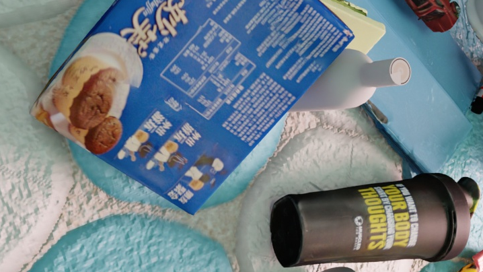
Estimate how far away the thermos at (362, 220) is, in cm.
63.9
